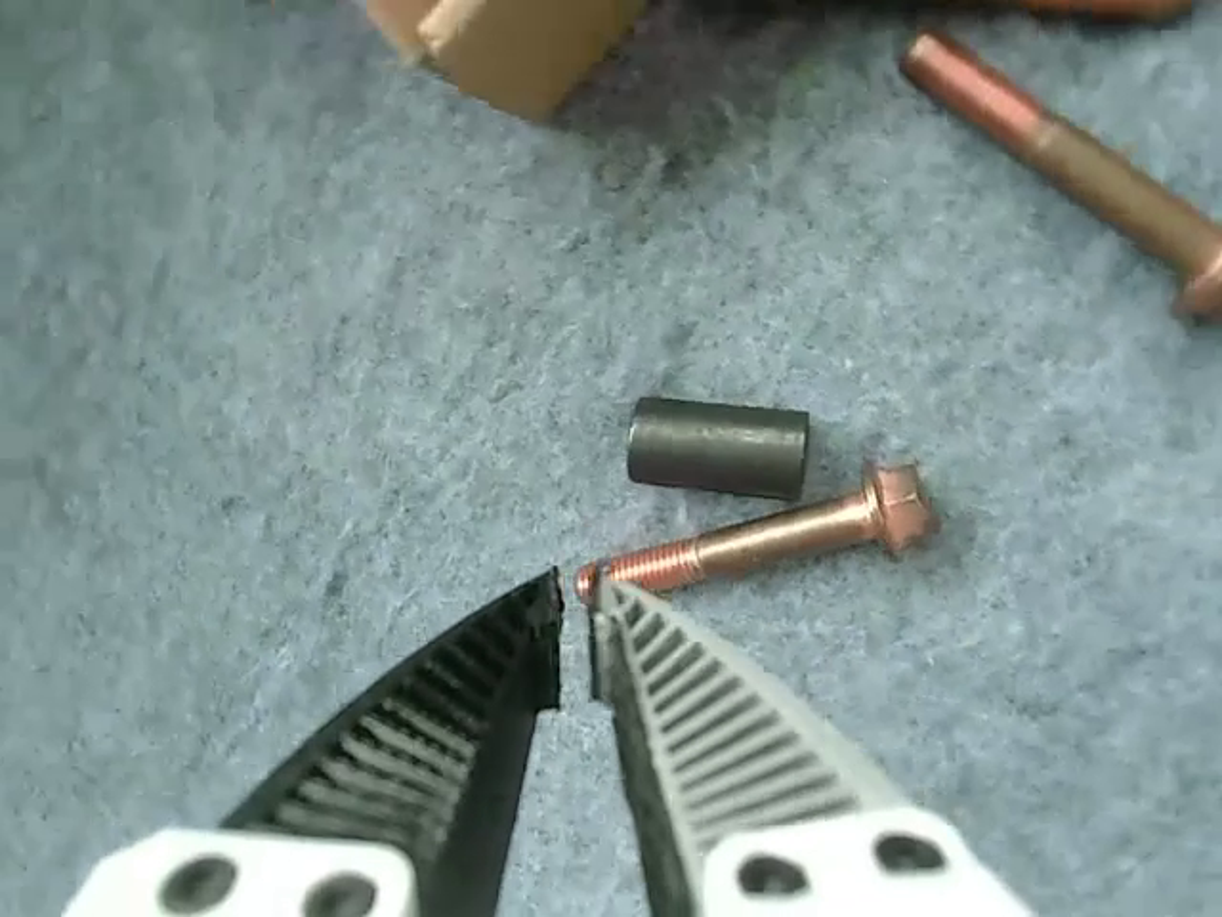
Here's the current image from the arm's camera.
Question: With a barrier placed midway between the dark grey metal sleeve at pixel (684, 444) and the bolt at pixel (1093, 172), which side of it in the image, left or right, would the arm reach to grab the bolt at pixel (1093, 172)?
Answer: right

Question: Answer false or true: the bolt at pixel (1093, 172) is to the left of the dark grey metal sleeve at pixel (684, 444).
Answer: false

